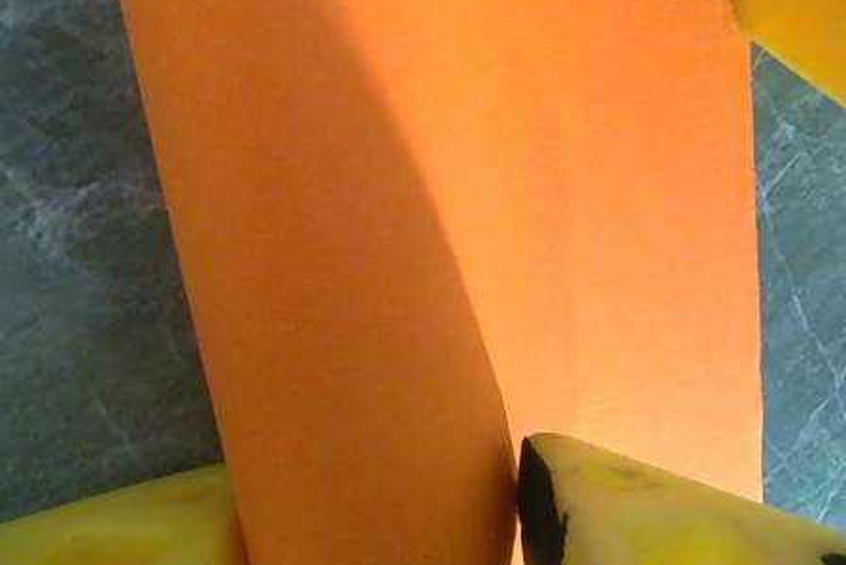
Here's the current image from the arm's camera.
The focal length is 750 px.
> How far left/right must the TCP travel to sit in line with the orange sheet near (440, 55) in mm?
right by 5 mm
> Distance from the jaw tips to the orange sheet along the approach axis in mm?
around 15 mm
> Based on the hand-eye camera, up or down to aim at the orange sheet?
up
